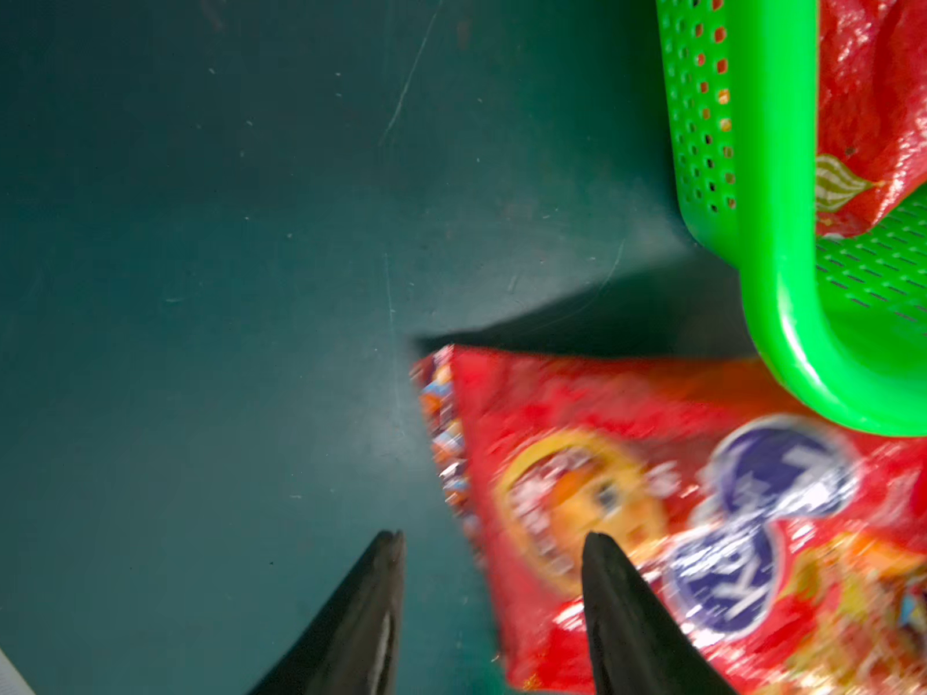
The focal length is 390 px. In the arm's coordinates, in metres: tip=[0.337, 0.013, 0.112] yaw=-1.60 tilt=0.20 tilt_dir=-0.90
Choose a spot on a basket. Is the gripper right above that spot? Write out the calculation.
Basket: pixel (904, 322)
Spot straight below the gripper: (466, 389)
Gap right in the picture ≈ 0.139 m
Gap up in the picture ≈ 0.042 m
Picture right, in the arm's axes = (cos(yaw), sin(yaw)) = (cos(-1.60), sin(-1.60)) = (-0.029, -1.000)
Picture up, in the arm's axes = (-sin(yaw), cos(yaw)) = (1.000, -0.029)
Move = gap right × picture right + gap up × picture up = 0.139 × (-0.029, -1.000) + 0.042 × (1.000, -0.029) = (0.038, -0.140) m
Goal = tip + move = (0.337, 0.013) + (0.038, -0.140) = (0.375, -0.127) m
Length of the move = √(0.038² + (-0.140)²) = 0.145 m
Lined up (within 0.02 m)? 0.145 ≥ 0.02, so no
